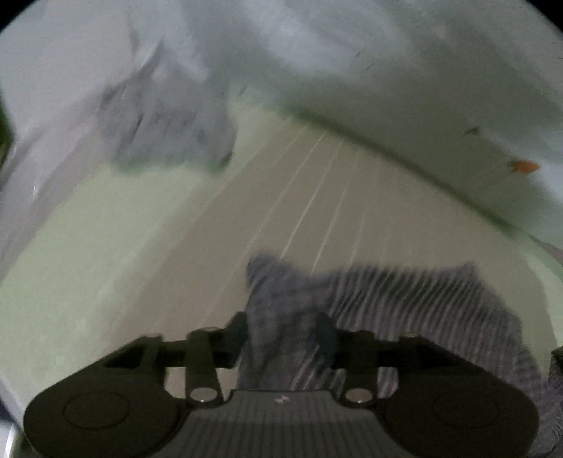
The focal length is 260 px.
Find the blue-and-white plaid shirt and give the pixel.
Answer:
(405, 299)

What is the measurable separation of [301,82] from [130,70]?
16.75 inches

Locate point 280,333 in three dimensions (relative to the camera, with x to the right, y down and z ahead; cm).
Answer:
(-0.1, 7.1, 21.9)

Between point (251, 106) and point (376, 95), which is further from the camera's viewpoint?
point (251, 106)

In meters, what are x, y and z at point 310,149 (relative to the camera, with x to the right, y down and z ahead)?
(0.049, -0.172, 0.410)

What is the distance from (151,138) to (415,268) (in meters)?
0.419

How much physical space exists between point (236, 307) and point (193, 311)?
4.3 cm

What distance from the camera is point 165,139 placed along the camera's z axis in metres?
0.342

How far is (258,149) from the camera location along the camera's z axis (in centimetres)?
39.2

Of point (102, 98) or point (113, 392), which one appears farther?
point (102, 98)

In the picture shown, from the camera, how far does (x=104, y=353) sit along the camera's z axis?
193 mm

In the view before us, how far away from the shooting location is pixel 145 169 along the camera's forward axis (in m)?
0.341

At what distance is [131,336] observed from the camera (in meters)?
0.210

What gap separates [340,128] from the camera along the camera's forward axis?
1.495 ft

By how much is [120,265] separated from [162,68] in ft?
1.777

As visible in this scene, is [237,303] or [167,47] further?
[167,47]

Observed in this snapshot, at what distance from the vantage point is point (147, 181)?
328 millimetres

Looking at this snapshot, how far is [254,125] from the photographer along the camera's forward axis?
43.5 cm
